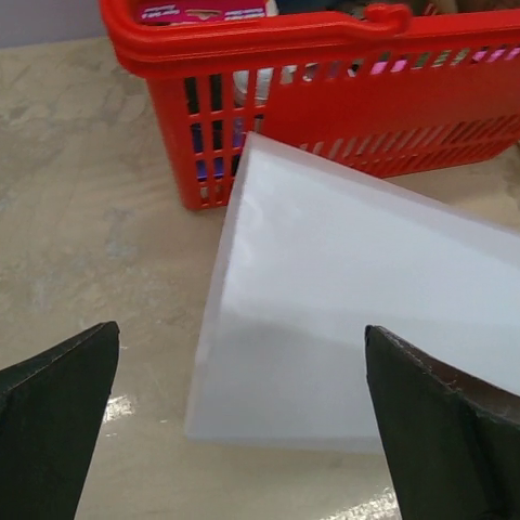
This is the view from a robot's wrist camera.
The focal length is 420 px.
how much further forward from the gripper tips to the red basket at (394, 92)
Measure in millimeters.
Roughly 218 millimeters.
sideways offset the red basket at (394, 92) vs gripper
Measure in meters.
0.106 meters right, more or less.
